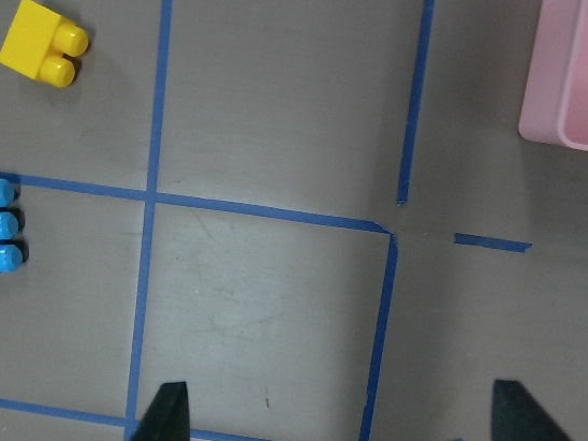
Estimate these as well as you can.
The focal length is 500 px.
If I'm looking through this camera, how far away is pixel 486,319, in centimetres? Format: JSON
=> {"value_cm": 48.5}
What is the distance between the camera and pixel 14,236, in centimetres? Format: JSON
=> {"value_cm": 49.8}
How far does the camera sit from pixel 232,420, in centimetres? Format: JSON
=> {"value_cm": 51.5}
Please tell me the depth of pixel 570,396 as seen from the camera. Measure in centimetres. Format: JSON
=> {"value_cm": 49.2}
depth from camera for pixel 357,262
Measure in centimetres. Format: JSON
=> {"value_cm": 48.3}
